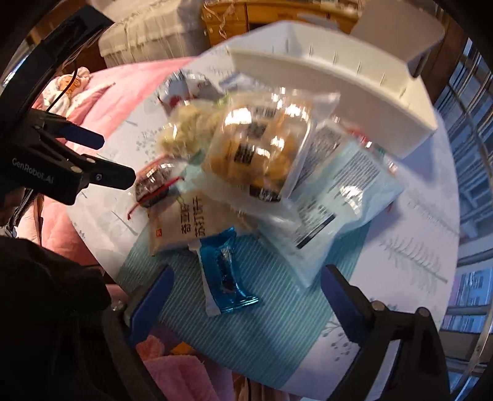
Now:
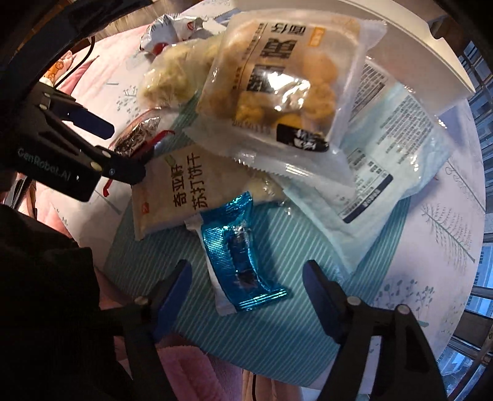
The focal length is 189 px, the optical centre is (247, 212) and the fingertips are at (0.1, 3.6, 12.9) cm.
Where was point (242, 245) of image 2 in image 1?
[227, 262]
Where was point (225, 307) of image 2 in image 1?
[212, 309]
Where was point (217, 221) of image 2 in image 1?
[210, 245]
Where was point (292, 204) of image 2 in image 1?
[264, 236]
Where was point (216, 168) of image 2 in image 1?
[213, 208]
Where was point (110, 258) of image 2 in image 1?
[123, 267]
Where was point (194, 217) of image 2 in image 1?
[195, 241]
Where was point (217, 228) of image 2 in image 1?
[210, 250]
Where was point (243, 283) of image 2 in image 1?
[226, 289]
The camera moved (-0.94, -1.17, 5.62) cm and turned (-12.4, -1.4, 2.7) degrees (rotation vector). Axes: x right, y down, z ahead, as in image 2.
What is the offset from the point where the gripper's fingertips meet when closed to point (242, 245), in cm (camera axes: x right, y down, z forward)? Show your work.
Match in image 1: (227, 262)
Lens distortion: too large to triangulate
Depth by eye ≈ 12.3 cm
Right of the camera = (x − centre x) × depth / focal length = (242 − 247) × 12.3 / 189 = -0.3 cm
Down from the camera = (y − centre y) × depth / focal length = (245 − 212) × 12.3 / 189 = 2.1 cm
Offset = (right, down, depth) − fingertips = (-0.3, 2.1, 12.3) − (0.1, 3.6, 12.9) = (-0.4, -1.5, -0.6) cm
Between the fingers? maybe
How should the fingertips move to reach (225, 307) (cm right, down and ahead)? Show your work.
Match in image 1: (212, 309)
Lens distortion: too large to triangulate
Depth by eye ≈ 12.6 cm
Right of the camera ≈ -1.6 cm
Down from the camera ≈ 7.0 cm
Offset = (right, down, depth) − fingertips = (-1.6, 7.0, 12.6) − (0.1, 3.6, 12.9) = (-1.7, 3.4, -0.3) cm
Between the fingers? no
